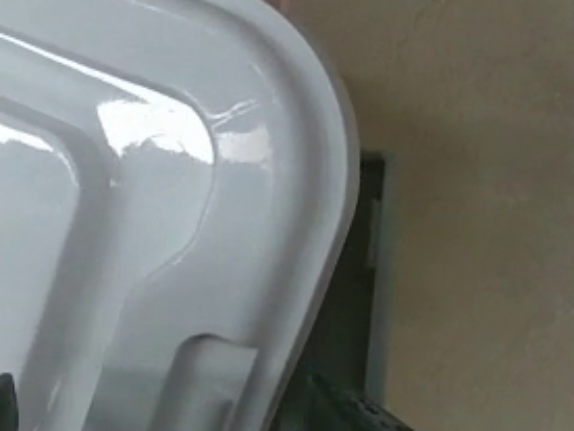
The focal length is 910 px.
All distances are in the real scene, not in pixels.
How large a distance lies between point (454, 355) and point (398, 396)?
0.076ft

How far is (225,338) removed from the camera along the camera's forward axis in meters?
0.150

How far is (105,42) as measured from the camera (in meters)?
0.154

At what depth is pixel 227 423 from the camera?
15.1 centimetres

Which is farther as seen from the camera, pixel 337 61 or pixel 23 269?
pixel 337 61

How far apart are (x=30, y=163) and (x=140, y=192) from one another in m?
0.022

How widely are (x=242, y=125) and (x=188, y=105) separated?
1.0 centimetres

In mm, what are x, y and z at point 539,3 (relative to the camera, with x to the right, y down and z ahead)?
(77, -66, 289)

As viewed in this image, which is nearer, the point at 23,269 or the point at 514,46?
the point at 23,269

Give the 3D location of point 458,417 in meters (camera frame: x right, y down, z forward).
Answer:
(0.054, 0.064, 0.302)

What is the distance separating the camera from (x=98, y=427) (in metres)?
0.157

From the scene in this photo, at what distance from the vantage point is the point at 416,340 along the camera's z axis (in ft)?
0.998

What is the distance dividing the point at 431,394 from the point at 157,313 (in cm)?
17.0

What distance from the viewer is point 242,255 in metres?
0.149

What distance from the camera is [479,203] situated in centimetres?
29.7

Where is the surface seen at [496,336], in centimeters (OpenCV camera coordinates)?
(6.5, 3.8, 29.8)

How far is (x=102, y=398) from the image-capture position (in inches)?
6.17

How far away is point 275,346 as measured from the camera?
15.1 cm

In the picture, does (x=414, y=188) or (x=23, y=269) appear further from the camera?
(x=414, y=188)

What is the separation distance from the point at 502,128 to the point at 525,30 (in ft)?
0.102

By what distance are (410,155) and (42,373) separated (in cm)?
17.0
